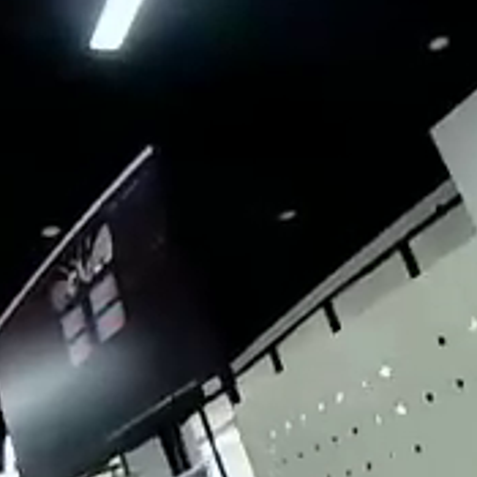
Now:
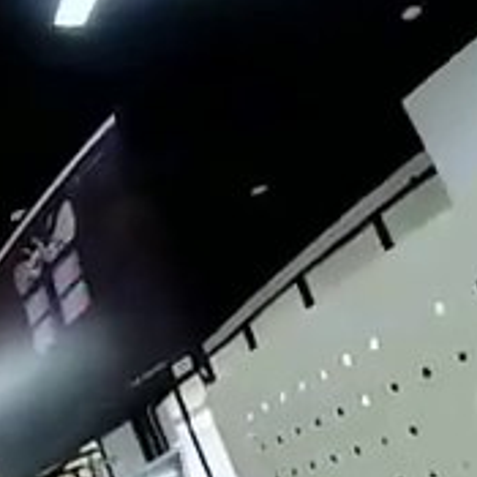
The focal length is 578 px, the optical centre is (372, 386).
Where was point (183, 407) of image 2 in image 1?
[208, 427]
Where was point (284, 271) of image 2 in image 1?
[312, 295]
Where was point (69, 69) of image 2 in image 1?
[105, 92]
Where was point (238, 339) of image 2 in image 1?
[264, 361]
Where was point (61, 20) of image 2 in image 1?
[97, 44]
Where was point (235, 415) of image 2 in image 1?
[259, 433]
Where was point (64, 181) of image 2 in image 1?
[102, 206]
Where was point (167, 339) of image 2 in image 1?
[198, 359]
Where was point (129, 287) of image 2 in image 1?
[162, 309]
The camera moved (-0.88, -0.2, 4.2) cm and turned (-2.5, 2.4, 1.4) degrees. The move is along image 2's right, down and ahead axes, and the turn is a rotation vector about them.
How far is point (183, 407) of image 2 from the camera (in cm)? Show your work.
In image 1: (208, 427)
Lens distortion: too large to triangulate
Depth ≈ 647.4 cm
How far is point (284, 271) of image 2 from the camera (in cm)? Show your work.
In image 1: (312, 295)
Lens distortion: small
With the camera's turn undone = (312, 295) rotated by (2.5, -2.4, -1.4) degrees = (284, 270)
Shift in y = 270 - 271 = -1 px, too small to triangulate
Depth ≈ 471.4 cm
